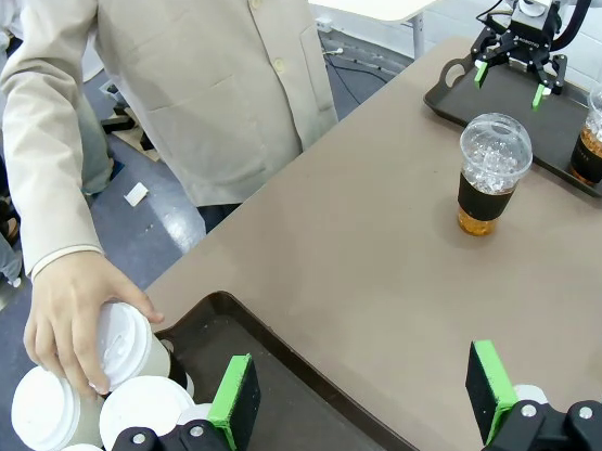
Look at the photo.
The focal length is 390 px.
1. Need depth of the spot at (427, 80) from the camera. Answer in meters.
I'd say 0.745 meters.
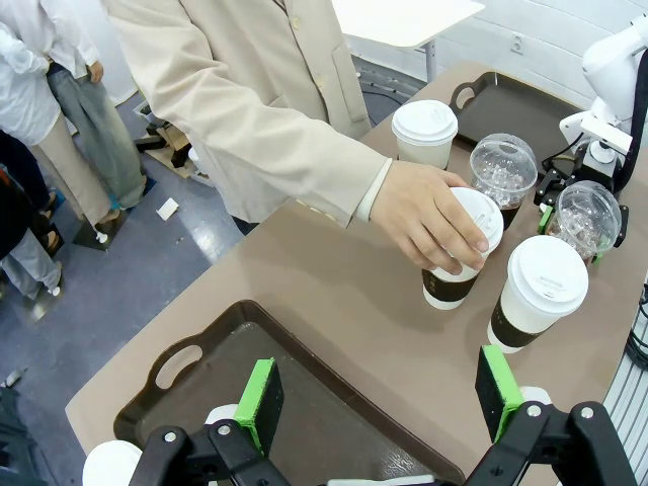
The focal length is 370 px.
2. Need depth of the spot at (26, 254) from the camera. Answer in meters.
I'd say 1.493 meters.
